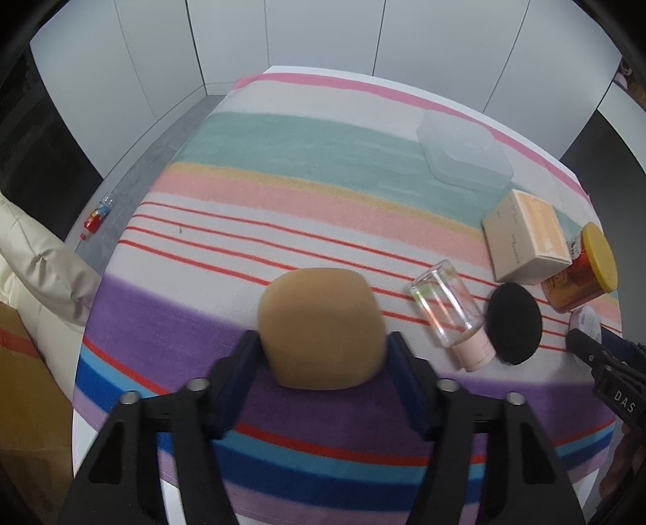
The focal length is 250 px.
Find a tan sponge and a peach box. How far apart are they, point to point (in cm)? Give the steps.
Tan sponge: pixel (321, 327), depth ≈ 11.0 cm
Peach box: pixel (525, 240), depth ≈ 11.4 cm
Difference in the image plane ≈ 13.4 cm
Depth difference = 11.4 - 11.0 = 0.4 cm
Distance = sqrt(difference in the image plane^2 + depth difference^2) = sqrt(13.4^2 + 0.4^2) = 13.4 cm
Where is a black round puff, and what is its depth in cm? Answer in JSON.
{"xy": [514, 323], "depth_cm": 12.1}
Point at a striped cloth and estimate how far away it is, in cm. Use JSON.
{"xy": [283, 170], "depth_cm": 17.0}
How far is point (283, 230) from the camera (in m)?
0.150
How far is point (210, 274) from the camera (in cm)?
13.7
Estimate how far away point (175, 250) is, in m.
0.142
